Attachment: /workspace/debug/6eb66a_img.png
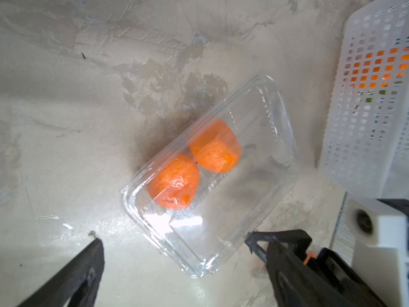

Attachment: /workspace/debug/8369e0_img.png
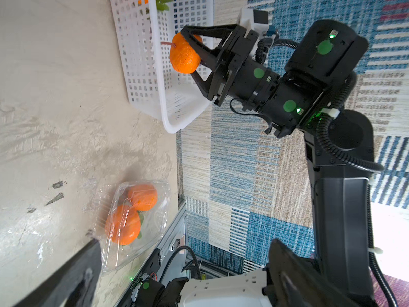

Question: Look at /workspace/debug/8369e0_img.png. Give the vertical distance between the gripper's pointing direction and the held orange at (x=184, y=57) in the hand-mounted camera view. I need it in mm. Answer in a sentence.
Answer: The up/down offset of the held orange at (x=184, y=57) from the tool axis, in the gripper frame, is 87 millimetres up.

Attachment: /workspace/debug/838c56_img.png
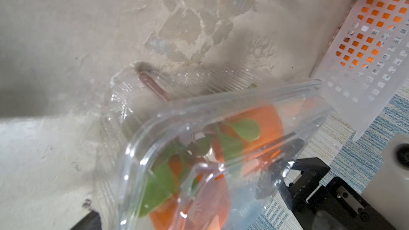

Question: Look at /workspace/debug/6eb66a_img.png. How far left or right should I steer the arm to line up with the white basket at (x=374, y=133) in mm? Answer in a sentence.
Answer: The left/right displacement of the white basket at (x=374, y=133) relative to the tool tip is 296 millimetres to the right.

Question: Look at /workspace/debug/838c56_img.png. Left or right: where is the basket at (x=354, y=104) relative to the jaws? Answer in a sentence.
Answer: To center on the basket at (x=354, y=104), the arm must translate right.

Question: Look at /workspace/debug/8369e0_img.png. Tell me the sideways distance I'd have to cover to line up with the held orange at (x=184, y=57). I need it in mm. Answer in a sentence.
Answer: The side-to-side move that centers the gripper on the held orange at (x=184, y=57) is 3 millimetres to the left.

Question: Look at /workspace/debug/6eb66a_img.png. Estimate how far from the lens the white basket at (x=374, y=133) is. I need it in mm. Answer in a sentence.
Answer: From the look of it, the white basket at (x=374, y=133) is 270 millimetres from the camera.

